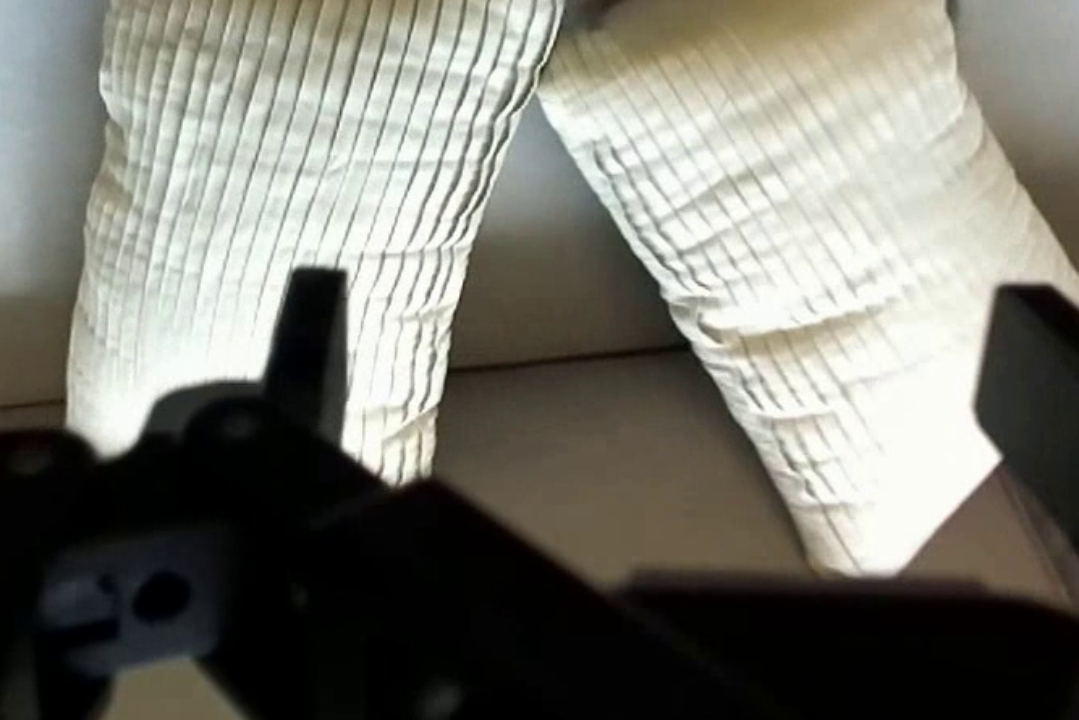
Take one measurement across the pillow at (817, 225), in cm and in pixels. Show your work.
Actual size ≈ 22.4 cm
Endpoints: (672, 312), (985, 126)
Apparent size = √((985 - 672)² + (312 - 126)²) = 364 px
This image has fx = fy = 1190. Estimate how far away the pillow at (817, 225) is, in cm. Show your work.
Depth = focal length · actual size / apparent size = 1190 · 22.4 / 364 = 73.2 cm
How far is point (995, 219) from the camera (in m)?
0.74
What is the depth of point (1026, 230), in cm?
76.2
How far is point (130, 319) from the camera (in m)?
0.74
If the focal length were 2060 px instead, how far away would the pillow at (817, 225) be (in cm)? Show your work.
Depth = focal length · actual size / apparent size = 2060 · 22.4 / 364 = 126.8 cm
